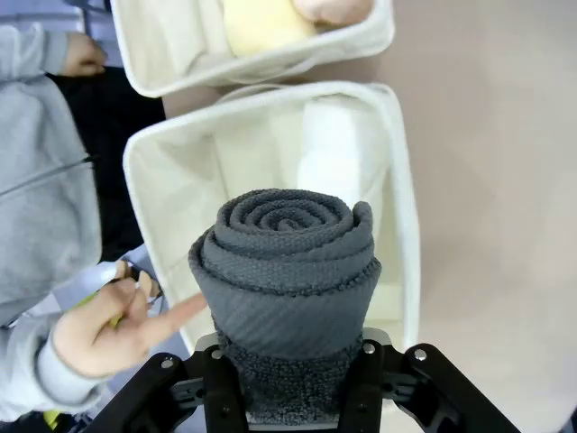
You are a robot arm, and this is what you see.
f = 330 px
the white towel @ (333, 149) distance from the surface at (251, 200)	157mm
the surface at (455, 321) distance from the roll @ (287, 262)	355mm
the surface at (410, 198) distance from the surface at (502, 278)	218mm
